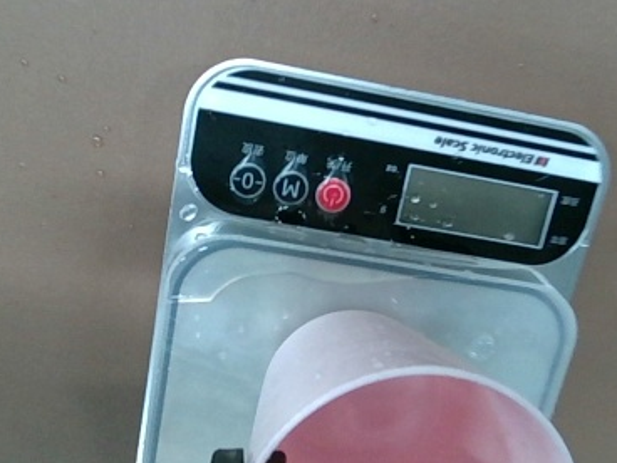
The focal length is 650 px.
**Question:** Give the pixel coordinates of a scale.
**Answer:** 399,187

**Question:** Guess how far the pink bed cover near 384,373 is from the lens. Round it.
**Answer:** The camera can't see the pink bed cover from here.

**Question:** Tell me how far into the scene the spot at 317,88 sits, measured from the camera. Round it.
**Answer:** It's about 8 inches away.

